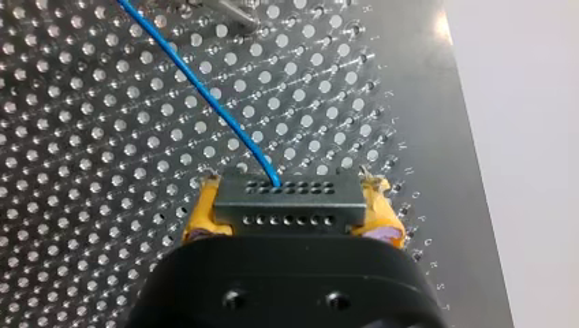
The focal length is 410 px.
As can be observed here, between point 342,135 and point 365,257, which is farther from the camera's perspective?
point 342,135

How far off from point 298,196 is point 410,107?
209mm

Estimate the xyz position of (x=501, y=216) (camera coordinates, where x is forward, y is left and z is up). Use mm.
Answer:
(319, -166, -37)

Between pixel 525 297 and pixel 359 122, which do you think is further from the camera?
pixel 525 297

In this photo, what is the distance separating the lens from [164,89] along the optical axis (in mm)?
312

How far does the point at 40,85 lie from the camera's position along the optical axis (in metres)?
0.32

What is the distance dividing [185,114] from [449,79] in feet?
0.65

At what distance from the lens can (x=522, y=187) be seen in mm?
313

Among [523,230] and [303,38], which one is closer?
[303,38]

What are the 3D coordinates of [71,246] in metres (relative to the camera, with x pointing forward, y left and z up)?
(0.352, 0.185, -0.067)

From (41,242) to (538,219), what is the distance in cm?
40.7

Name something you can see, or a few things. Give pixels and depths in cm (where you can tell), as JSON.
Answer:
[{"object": "blue cable", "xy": [197, 85]}, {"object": "perforated table", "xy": [82, 205], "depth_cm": 34.1}, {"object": "dark connector", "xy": [287, 201], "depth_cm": 11.5}]

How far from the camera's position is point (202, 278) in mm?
78

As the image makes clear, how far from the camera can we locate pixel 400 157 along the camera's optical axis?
31.1 centimetres

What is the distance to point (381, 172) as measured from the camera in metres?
0.32

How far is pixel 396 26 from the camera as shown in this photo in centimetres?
28.8

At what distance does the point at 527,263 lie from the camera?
32.7cm

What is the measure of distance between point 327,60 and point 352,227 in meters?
0.20
